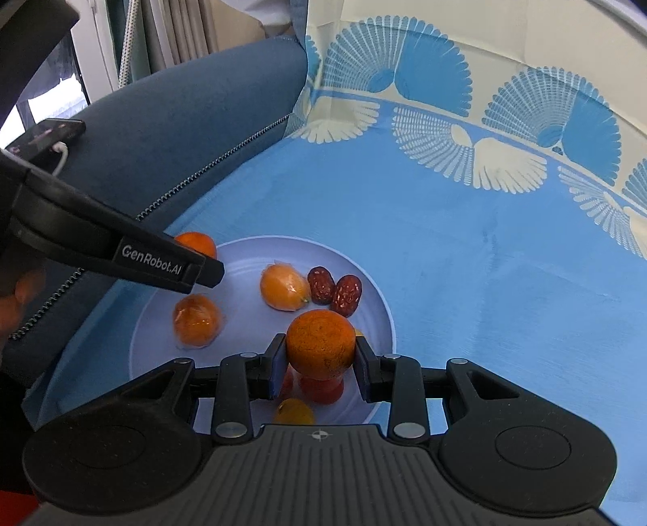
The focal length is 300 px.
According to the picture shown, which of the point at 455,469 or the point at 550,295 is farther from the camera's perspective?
the point at 550,295

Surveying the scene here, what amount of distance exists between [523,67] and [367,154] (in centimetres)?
31.8

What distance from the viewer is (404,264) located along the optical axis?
0.282 meters

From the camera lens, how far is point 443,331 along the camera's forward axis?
23.0cm

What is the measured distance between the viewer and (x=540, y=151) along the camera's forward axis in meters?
0.385

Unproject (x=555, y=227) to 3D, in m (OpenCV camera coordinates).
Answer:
(0.300, -0.057, 0.301)

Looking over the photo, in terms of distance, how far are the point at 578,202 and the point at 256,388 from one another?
497 millimetres

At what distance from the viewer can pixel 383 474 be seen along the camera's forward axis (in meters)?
0.044

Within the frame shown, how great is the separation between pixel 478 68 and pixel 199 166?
45.6cm

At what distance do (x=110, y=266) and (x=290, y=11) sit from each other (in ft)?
2.197

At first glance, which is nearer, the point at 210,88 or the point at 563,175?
the point at 210,88

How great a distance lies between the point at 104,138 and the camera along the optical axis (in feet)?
0.743

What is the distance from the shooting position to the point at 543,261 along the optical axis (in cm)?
26.8

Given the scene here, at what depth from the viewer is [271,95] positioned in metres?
0.415

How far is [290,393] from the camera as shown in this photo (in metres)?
0.188

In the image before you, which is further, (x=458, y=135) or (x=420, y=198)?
(x=458, y=135)

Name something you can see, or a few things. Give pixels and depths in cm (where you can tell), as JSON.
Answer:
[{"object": "phone", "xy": [45, 136]}, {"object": "small yellow-orange fruit", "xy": [294, 411], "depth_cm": 17.1}]

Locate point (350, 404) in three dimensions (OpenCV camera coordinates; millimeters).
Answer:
(19, 88, 186)
